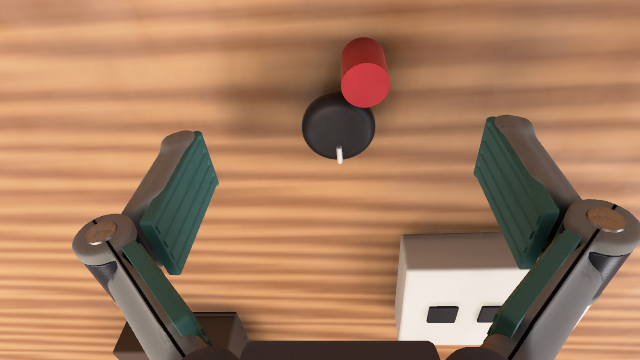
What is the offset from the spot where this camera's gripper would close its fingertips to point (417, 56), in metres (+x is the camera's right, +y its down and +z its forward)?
(0.029, -0.035, 0.004)

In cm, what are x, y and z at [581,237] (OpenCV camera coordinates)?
(5.9, 1.3, 8.4)

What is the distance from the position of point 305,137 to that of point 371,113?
26mm

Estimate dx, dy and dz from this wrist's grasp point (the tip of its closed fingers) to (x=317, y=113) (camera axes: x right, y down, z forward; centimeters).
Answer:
(-0.9, -1.3, -0.1)

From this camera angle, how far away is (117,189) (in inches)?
7.52

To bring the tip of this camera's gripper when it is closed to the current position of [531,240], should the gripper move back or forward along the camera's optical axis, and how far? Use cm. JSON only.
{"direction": "back", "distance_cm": 3.8}

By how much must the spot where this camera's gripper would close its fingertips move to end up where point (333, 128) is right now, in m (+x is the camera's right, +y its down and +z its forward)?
(-0.003, -0.008, 0.002)

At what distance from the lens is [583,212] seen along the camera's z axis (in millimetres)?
88

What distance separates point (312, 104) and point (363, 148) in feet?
0.085

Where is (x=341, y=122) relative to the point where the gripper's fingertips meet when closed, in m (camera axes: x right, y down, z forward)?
(0.000, -0.010, 0.000)

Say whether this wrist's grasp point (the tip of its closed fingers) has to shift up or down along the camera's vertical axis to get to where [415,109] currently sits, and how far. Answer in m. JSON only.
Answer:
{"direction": "up", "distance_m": 0.018}

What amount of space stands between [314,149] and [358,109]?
0.024 metres

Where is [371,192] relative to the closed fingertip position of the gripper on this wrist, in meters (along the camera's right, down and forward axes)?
(0.018, 0.017, 0.050)

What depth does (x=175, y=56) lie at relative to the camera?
14.3 cm

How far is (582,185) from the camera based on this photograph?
0.177m

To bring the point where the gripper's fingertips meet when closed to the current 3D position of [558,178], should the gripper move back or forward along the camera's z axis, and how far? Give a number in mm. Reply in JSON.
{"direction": "back", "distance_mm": 37}

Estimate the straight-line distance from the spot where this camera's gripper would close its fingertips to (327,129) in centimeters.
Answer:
1.0

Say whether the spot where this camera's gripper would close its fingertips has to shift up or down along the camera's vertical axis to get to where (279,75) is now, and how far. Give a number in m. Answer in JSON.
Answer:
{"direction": "up", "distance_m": 0.030}

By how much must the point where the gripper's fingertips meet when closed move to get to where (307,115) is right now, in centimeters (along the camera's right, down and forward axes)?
(-1.2, -1.3, 0.1)

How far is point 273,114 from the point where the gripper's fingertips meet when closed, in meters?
0.039
